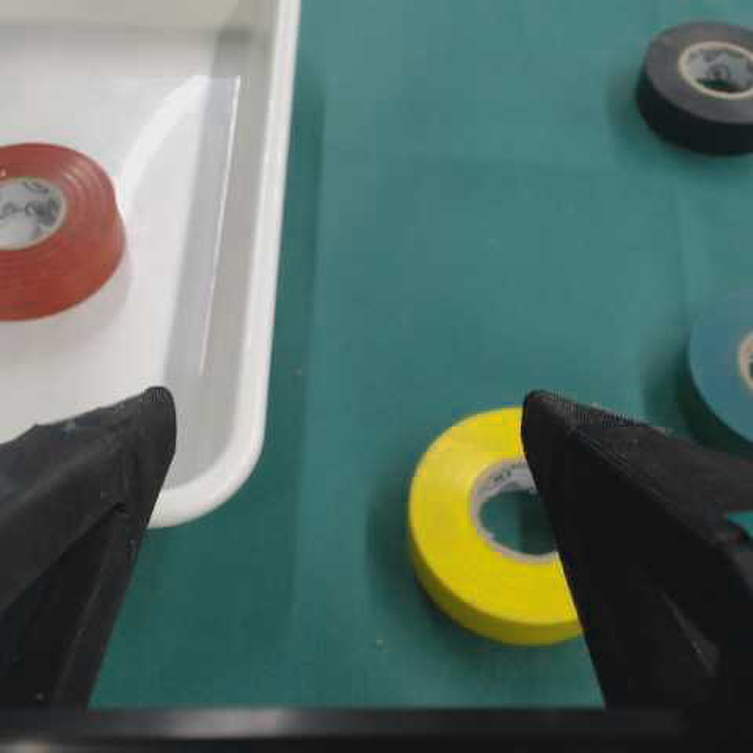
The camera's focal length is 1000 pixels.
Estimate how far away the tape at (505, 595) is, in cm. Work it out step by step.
Physical span ≈ 6.9 cm
Edges: (450, 429), (509, 642)
Span in the image = √((509 - 450)² + (642 - 429)²) = 221 px
Depth = focal length × physical span / span in the image = 1000 × 6.9 / 221 = 31.2 cm
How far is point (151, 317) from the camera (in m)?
0.373
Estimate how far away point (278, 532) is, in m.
0.327
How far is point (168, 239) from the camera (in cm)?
39.4
